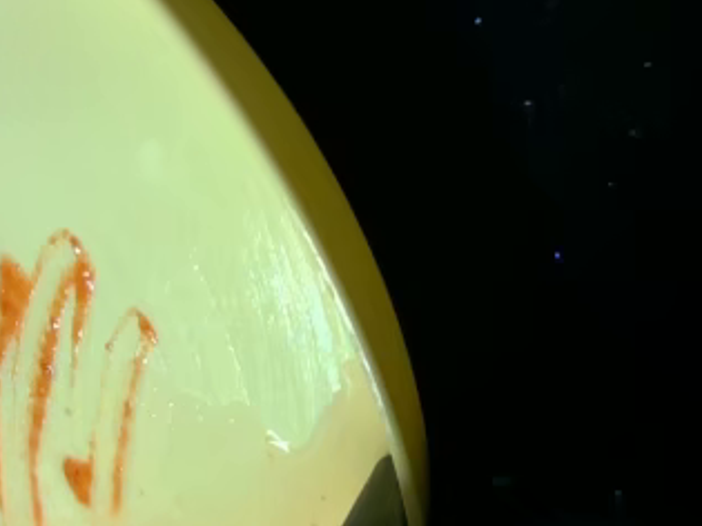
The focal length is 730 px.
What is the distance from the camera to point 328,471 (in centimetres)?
10.6

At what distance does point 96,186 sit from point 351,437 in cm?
5.3

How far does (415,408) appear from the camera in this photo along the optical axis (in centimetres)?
8.6

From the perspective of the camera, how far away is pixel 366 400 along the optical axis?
9.6 centimetres

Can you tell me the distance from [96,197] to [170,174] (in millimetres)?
16

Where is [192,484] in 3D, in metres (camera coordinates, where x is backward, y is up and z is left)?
(-0.127, -0.038, 0.027)

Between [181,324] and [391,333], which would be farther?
[181,324]

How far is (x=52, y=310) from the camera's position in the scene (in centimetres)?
12.7

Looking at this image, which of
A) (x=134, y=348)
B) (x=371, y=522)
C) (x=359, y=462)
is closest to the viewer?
(x=371, y=522)

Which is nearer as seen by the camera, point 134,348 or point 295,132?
point 295,132

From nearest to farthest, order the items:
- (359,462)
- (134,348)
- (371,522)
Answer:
(371,522)
(359,462)
(134,348)

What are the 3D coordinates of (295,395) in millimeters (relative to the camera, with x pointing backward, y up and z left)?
(-106, -19, 8)

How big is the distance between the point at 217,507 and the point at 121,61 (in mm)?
74

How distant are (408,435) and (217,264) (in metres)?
0.04

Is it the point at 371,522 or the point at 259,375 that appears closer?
the point at 371,522

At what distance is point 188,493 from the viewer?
0.13 m

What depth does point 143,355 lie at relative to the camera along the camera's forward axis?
0.12m

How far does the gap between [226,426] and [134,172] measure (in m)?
0.04

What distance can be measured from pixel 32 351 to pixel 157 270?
38mm

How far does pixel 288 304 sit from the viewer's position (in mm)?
100

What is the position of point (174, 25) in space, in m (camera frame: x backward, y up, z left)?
(-0.089, 0.029, 0.021)

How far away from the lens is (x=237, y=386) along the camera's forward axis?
11.2 cm

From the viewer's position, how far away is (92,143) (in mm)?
107
